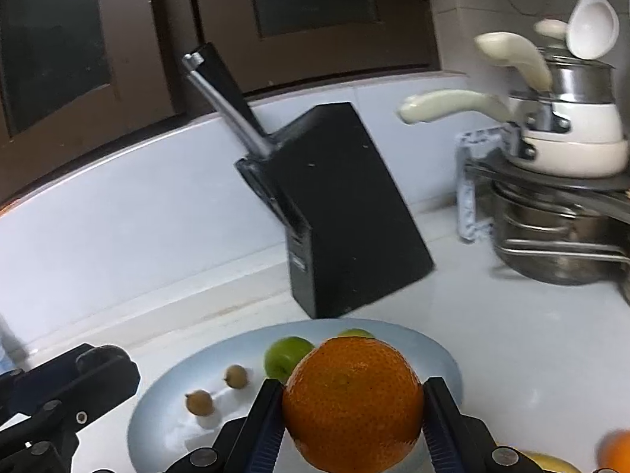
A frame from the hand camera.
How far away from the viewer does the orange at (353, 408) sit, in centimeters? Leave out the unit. 9.8
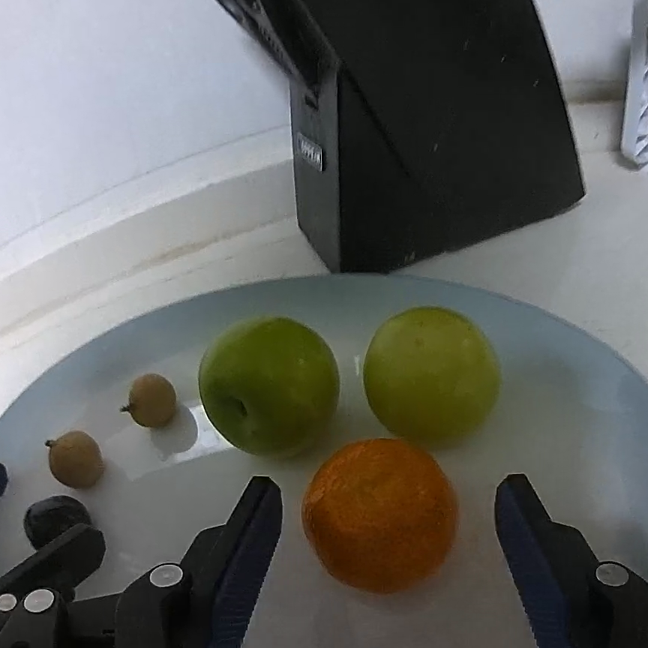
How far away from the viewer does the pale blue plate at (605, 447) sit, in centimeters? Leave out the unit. 15.0
